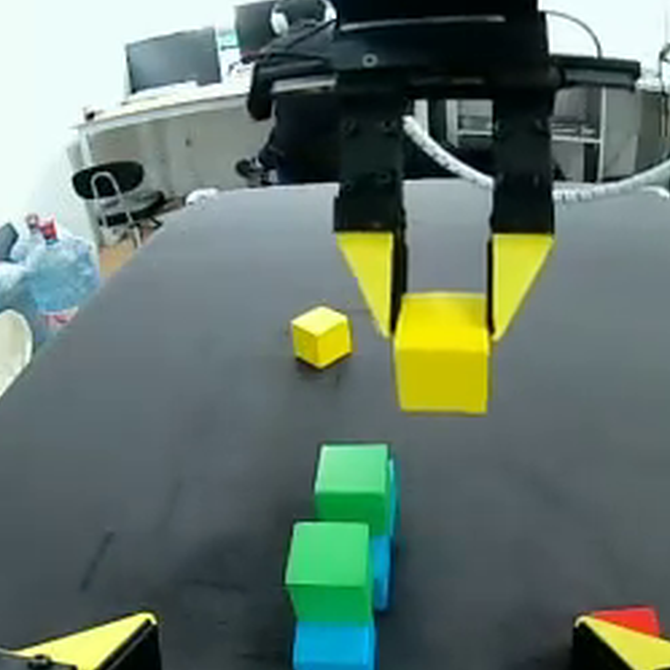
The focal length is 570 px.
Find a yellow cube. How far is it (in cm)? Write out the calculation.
Pixel: (439, 332)
Opposite edges: (442, 294), (442, 410)
Span in pixels = 410 − 294 = 116 px
True span ≈ 4.1 cm
Distance = focal length × true span ÷ span in pixels = 570 × 4.1 ÷ 116 = 20.1 cm
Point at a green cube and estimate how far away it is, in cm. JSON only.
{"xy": [326, 579], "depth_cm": 20.6}
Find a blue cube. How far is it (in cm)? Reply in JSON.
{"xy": [332, 649], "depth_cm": 21.1}
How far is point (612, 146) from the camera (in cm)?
248.0
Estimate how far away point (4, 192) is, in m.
2.005
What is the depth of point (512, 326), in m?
0.435
